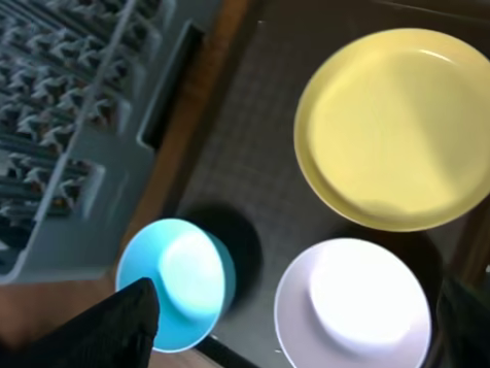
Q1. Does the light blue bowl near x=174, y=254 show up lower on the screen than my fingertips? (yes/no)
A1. No.

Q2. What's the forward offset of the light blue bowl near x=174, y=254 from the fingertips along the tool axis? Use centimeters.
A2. About 22.2 cm along the axis.

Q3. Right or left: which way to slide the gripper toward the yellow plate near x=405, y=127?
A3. Going by the photo, right.

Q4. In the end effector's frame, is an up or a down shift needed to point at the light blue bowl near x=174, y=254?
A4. Move down.

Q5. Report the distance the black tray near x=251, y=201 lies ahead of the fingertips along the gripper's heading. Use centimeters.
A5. 23.5 cm more.

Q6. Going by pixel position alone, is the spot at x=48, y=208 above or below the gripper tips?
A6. The spot at x=48, y=208 appears above the gripper tips in the photo.

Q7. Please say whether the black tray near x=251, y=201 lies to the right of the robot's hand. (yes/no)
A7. no

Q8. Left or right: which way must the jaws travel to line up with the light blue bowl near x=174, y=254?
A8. I'm going with left.

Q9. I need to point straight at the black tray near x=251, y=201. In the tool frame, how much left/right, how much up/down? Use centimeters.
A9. You'd move 4.3 cm left and 8.9 cm down.

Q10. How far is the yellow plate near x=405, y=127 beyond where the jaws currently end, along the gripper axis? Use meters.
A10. 0.232 m more.

